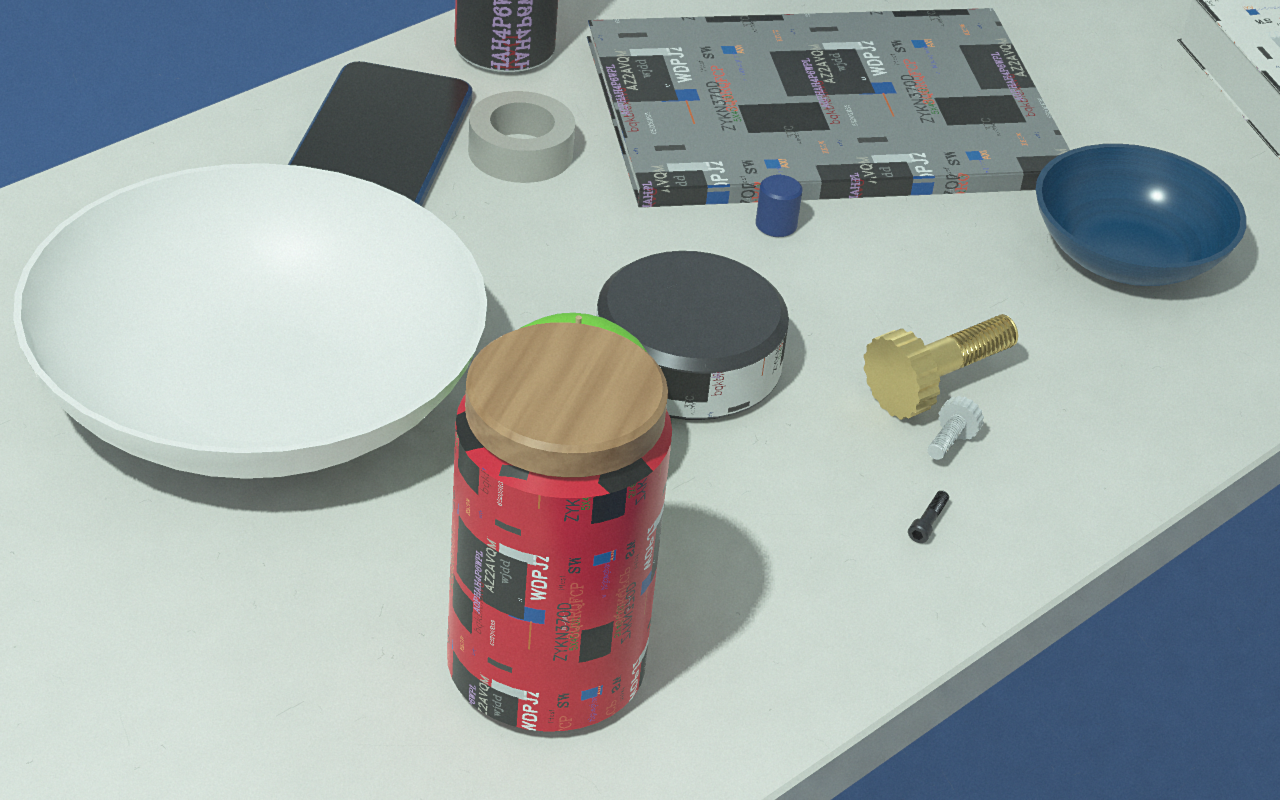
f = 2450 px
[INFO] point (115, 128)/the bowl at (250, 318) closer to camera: the bowl at (250, 318)
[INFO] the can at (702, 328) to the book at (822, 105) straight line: 23.1 cm
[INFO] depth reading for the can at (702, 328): 106.8 cm
